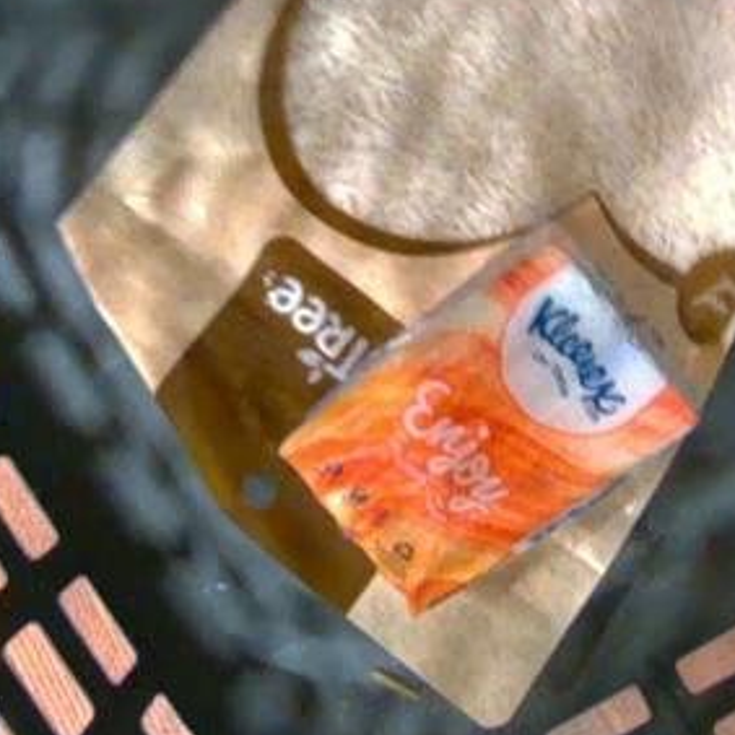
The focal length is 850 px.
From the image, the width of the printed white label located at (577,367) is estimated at 2.5 cm.
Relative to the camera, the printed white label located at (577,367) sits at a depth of 16.6 cm.
